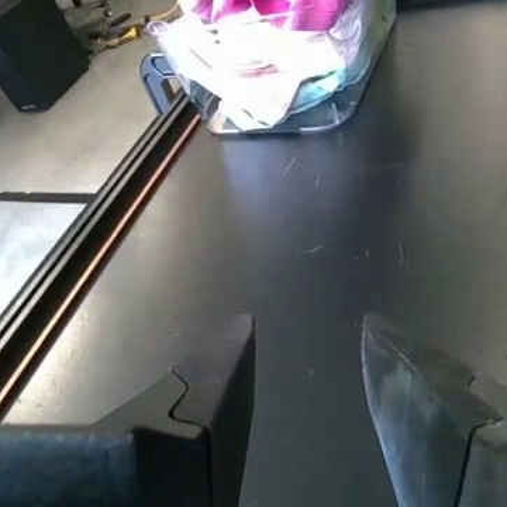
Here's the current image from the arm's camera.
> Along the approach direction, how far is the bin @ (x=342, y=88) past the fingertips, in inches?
12.4in
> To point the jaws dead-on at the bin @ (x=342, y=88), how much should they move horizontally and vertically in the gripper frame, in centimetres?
right 4.9cm; up 5.9cm
